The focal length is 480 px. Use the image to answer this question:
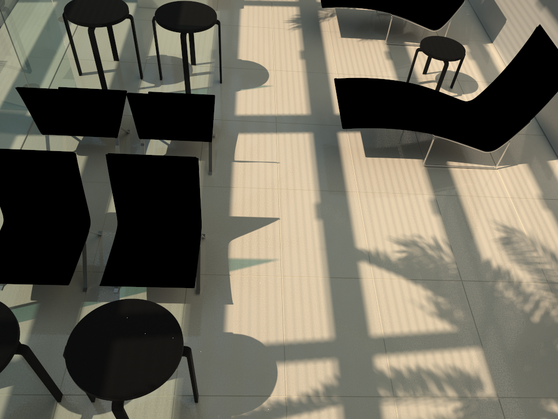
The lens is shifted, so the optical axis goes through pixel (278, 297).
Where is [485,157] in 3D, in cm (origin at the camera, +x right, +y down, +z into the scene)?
(235, -159, 541)

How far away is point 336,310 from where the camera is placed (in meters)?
4.03

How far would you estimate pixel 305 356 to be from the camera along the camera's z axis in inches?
148

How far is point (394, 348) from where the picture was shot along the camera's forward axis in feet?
12.6

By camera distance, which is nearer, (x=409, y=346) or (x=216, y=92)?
(x=409, y=346)

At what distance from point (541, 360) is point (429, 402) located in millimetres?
1086

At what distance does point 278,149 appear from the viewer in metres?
5.23

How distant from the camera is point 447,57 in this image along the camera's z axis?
5656mm

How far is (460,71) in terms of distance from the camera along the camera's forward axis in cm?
649

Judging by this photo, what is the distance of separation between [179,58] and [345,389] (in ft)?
16.2

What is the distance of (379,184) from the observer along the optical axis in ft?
16.4

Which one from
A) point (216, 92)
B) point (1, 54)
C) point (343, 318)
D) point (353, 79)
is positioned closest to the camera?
point (343, 318)

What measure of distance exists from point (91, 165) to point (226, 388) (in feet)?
9.42

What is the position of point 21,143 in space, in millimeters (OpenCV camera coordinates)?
(-2679, -1609, 4943)

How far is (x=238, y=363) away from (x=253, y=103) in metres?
3.48

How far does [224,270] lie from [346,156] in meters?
2.09

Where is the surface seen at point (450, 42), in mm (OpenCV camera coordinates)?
(2131, -3165, 5888)

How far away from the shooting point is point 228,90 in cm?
583

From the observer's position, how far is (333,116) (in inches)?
223

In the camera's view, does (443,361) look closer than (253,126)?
Yes

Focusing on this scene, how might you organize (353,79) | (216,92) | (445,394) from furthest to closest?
(216,92) > (353,79) > (445,394)

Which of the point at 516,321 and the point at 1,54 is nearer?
the point at 516,321

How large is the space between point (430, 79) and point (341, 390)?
15.7 feet
